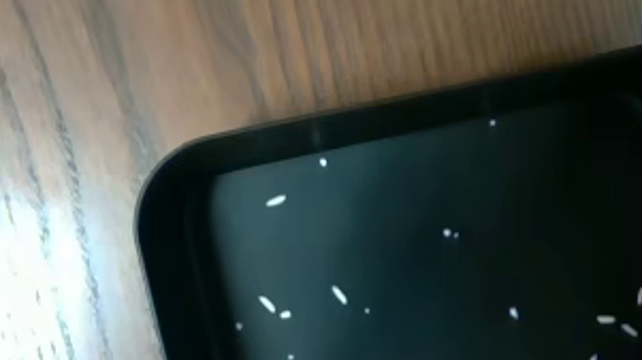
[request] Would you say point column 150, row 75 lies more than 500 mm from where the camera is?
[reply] No.
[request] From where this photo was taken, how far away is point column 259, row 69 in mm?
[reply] 239 mm.
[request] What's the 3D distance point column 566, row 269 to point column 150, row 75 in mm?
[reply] 160 mm.
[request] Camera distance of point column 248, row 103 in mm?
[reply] 239 mm.
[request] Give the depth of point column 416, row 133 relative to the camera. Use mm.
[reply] 239 mm.
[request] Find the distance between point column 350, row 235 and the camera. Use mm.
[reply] 238 mm.
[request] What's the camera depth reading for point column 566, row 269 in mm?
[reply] 244 mm.
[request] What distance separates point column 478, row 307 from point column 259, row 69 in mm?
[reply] 113 mm.
